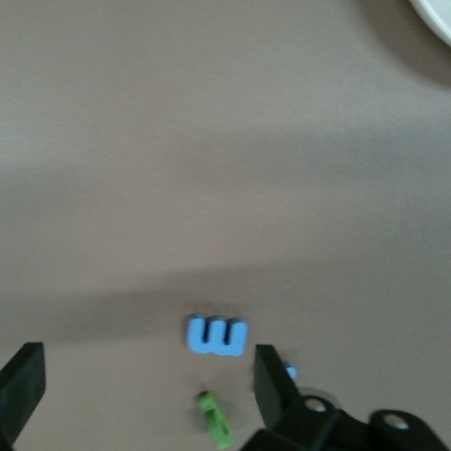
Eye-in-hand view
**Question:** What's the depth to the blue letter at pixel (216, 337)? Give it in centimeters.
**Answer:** It's roughly 23.4 cm from the lens.

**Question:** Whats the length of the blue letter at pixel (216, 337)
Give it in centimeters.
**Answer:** Maybe 3.9 cm.

